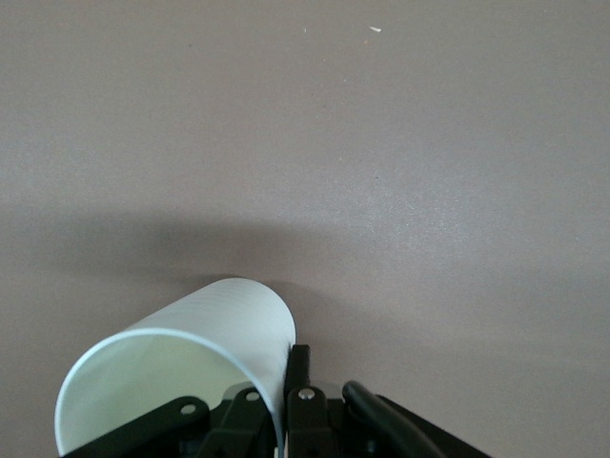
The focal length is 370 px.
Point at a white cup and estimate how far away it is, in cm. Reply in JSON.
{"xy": [225, 336], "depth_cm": 12.1}
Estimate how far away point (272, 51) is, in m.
0.203
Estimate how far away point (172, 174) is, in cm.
20.1
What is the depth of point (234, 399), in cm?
11.5
